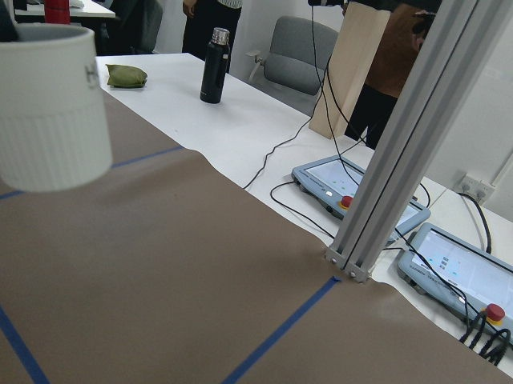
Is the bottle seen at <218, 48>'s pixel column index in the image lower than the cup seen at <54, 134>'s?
no
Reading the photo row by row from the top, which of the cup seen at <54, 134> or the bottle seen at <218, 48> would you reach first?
the bottle
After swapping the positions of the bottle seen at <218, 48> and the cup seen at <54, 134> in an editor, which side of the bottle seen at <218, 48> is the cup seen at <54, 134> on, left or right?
right
